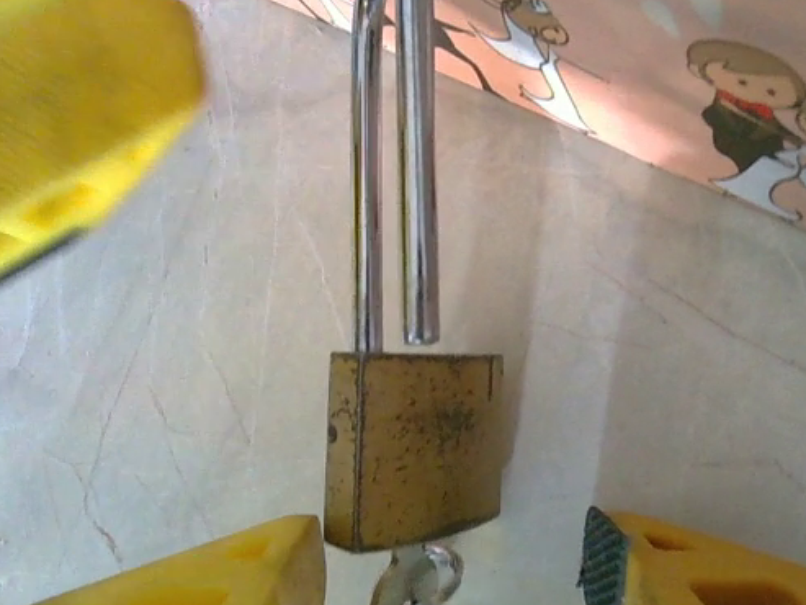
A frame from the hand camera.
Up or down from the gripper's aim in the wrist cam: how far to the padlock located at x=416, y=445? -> up 1.7 centimetres
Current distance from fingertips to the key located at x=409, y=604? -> around 1.3 centimetres
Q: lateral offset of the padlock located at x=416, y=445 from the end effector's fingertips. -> left 0.6 centimetres
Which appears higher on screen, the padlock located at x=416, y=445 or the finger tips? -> the padlock located at x=416, y=445
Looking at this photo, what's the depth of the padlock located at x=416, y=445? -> around 8.7 centimetres
